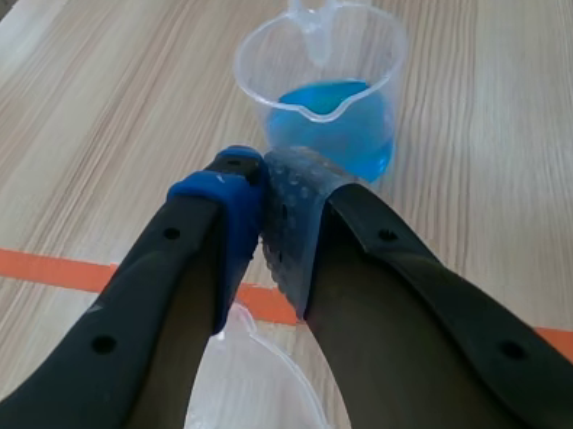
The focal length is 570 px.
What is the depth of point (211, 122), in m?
0.42
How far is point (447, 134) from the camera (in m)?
0.36
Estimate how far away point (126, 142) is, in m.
0.43
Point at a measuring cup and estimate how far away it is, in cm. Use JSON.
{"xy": [321, 68], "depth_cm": 36.7}
